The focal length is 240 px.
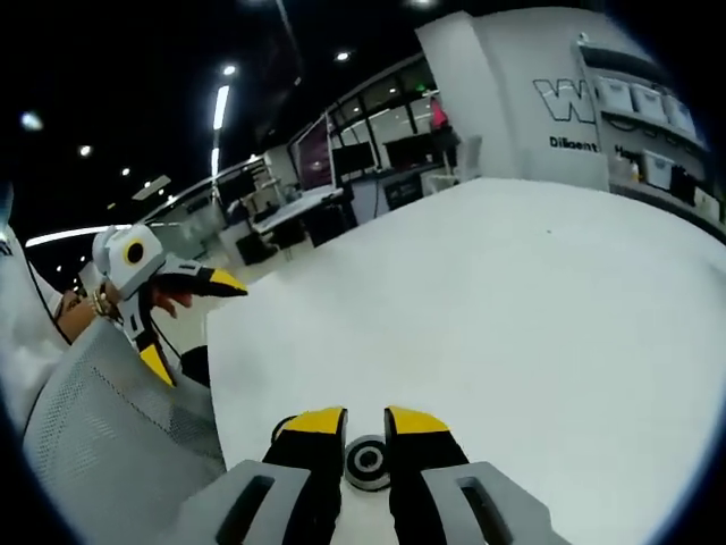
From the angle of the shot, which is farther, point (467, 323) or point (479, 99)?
point (479, 99)

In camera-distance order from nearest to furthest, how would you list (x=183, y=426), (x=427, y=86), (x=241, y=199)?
(x=183, y=426) < (x=427, y=86) < (x=241, y=199)

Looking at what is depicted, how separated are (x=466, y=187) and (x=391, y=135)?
3.061 metres

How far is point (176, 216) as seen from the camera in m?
3.811

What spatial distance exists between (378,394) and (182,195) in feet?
18.660

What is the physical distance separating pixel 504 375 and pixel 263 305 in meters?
0.389

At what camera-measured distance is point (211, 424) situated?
21.5 cm

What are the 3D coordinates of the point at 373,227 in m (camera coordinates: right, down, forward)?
(0.020, -0.156, 0.614)

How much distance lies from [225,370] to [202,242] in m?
5.197

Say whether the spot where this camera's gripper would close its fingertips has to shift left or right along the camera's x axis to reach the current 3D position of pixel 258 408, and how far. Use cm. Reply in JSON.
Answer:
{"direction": "left", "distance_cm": 11.9}

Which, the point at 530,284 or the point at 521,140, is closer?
the point at 530,284

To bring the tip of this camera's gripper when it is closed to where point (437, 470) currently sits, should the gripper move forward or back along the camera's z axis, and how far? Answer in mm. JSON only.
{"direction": "back", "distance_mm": 71}

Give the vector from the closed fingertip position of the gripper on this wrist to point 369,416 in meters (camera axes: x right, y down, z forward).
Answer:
(-0.002, 0.046, 0.057)

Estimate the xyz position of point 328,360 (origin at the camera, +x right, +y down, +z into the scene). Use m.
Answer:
(-0.041, 0.080, 0.253)

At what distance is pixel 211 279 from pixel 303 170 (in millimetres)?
723

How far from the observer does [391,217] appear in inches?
25.79

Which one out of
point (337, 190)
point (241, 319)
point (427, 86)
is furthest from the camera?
point (427, 86)

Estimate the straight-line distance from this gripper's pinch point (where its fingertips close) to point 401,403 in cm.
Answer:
7.4

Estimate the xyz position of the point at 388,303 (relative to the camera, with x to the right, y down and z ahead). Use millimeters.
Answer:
(29, 21, 314)

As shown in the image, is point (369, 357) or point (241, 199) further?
point (241, 199)

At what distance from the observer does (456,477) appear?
48mm

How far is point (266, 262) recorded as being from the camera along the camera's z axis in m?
3.214

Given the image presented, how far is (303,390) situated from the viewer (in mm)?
225

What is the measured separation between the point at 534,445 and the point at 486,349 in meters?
0.108

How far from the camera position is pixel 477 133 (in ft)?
5.188

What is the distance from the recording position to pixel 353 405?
0.195 meters

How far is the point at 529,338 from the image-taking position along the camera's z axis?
0.634ft
